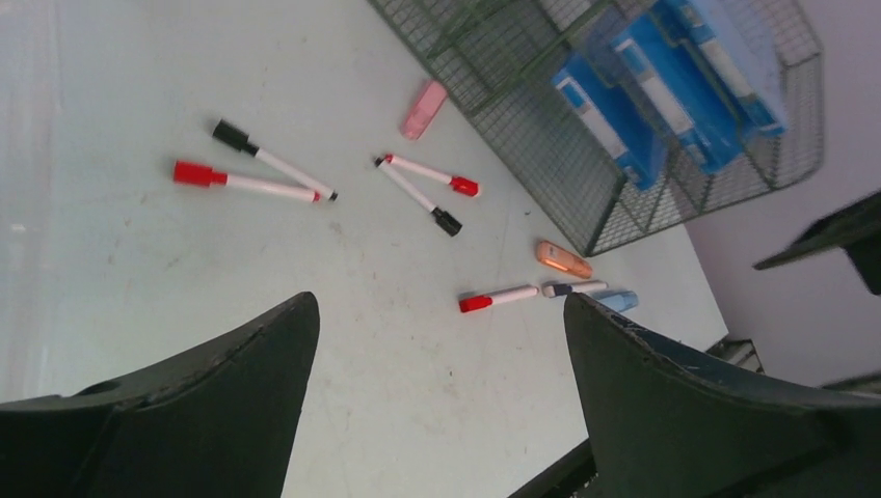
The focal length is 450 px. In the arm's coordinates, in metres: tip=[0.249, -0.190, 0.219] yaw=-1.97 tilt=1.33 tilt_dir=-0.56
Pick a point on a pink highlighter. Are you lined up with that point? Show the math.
Pink highlighter: pixel (432, 95)
Going straight down, the gripper lands at: (272, 373)
Error right in the picture ≈ 0.119 m
Error up in the picture ≈ 0.293 m
Picture right, in the arm's axes = (cos(yaw), sin(yaw)) = (cos(-1.97), sin(-1.97)) = (-0.389, -0.921)
Picture up, in the arm's axes = (-sin(yaw), cos(yaw)) = (0.921, -0.389)
Move = error right × picture right + error up × picture up = 0.119 × (-0.389, -0.921) + 0.293 × (0.921, -0.389) = (0.224, -0.224) m
Target = tip + move = (0.249, -0.190) + (0.224, -0.224) = (0.473, -0.414) m
Distance to move = √(0.224² + (-0.224)²) = 0.317 m
Lined up (within 0.02 m)? 0.317 ≥ 0.02, so no
